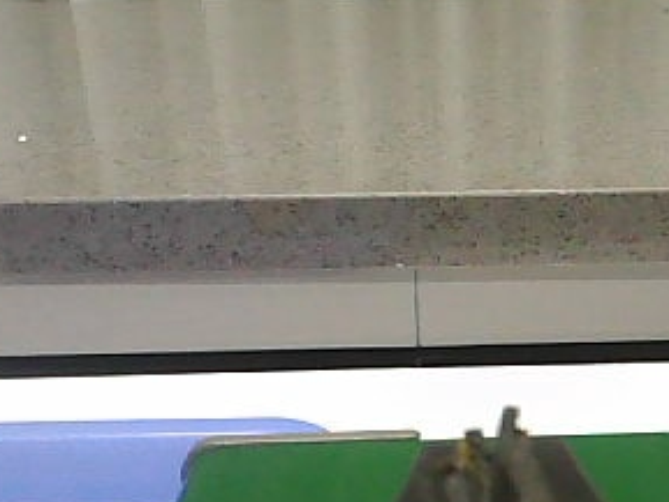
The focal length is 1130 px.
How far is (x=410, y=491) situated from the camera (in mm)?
109

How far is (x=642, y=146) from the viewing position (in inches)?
23.77

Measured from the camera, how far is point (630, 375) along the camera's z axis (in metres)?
0.558

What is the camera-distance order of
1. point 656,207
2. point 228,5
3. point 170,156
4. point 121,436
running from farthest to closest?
point 228,5 → point 170,156 → point 656,207 → point 121,436

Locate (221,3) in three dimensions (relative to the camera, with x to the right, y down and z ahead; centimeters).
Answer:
(-10.7, -23.7, 111.4)

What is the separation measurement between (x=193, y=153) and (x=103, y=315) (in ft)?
0.334

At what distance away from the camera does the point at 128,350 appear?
61.0 centimetres

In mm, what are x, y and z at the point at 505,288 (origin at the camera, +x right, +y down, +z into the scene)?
(87, 19, 574)

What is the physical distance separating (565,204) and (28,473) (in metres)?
0.268

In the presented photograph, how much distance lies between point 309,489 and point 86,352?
0.273 m

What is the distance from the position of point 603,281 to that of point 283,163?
0.181 meters

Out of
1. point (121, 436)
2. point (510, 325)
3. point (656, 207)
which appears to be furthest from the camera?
point (510, 325)

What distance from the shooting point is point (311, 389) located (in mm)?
576

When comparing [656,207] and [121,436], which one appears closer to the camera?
[121,436]

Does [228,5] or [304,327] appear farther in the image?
[228,5]

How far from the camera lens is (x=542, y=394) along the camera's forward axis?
0.550m

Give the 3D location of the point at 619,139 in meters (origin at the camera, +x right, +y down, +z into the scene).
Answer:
(0.158, -0.062, 0.620)

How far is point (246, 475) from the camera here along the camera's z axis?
0.377 m

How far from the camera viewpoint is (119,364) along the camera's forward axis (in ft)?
2.014

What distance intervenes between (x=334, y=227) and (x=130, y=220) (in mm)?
99

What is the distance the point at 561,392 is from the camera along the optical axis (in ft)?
1.805

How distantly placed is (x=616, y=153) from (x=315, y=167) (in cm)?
16.1

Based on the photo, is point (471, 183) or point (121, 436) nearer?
point (121, 436)
